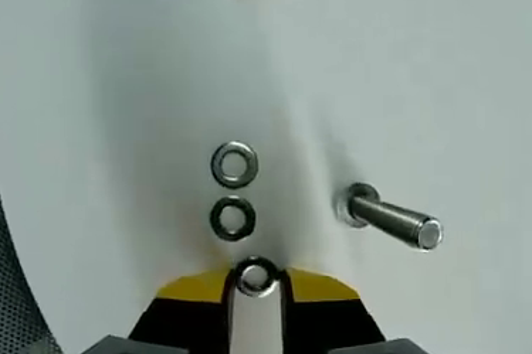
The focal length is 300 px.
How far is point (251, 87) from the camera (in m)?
0.130
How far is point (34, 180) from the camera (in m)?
0.129
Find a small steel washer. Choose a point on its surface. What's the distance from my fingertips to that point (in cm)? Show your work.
Where the fingertips would meet: pixel (272, 262), depth ≈ 12.8 cm
Small steel washer: pixel (231, 147), depth ≈ 12.8 cm
Forward = object depth - fingertip depth = 12.8 - 12.8 = 0.0 cm
Right of the fingertips ≈ -1.8 cm
Down from the fingertips ≈ -5.2 cm
Straight-line distance = √(forward² + right² + down²) = √(0.0² + (-1.8)² + (-5.2)²) = 5.5 cm
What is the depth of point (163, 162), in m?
0.129
